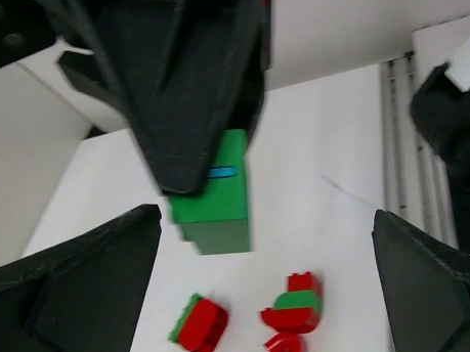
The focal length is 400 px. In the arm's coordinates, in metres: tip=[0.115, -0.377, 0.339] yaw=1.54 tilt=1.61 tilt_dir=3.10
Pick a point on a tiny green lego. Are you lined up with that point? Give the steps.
Tiny green lego: at (211, 218)
Spot straight below the gripper: (264, 218)
Gap right in the picture ~ -0.002 m
Gap up in the picture ~ -0.019 m
Picture right, in the arm's axes = (cos(yaw), sin(yaw)) = (cos(1.54), sin(1.54)) = (0.031, 1.000)
Picture up, in the arm's axes = (-sin(yaw), cos(yaw)) = (-1.000, 0.031)
Move = gap right * picture right + gap up * picture up = -0.002 * (0.031, 1.000) + (-0.019) * (-1.000, 0.031) = (0.019, -0.003) m
Target = tip + move = (0.115, -0.377) + (0.019, -0.003) = (0.134, -0.380) m
Length of the move = sqrt(0.019**2 + (-0.003)**2) = 0.019 m
Lined up (within 0.02 m)? 0.019 < 0.02, so yes
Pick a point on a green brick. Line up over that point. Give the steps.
Green brick: at (291, 300)
Spot straight below the gripper: (264, 218)
Gap right in the picture ~ -0.107 m, after correcting for the viewing angle (in raw pixels, the point is right of the landing spot)
Gap up in the picture ~ 0.104 m, after correcting for the viewing angle (in raw pixels, the point is below the landing spot)
Picture right, in the arm's axes = (cos(yaw), sin(yaw)) = (cos(1.54), sin(1.54)) = (0.031, 1.000)
Picture up, in the arm's axes = (-sin(yaw), cos(yaw)) = (-1.000, 0.031)
Move = gap right * picture right + gap up * picture up = -0.107 * (0.031, 1.000) + 0.104 * (-1.000, 0.031) = (-0.107, -0.104) m
Target = tip + move = (0.115, -0.377) + (-0.107, -0.104) = (0.008, -0.481) m
Length of the move = sqrt((-0.107)**2 + (-0.104)**2) = 0.149 m
Lined up before the move (within 0.02 m)? 0.149 >= 0.02, so no
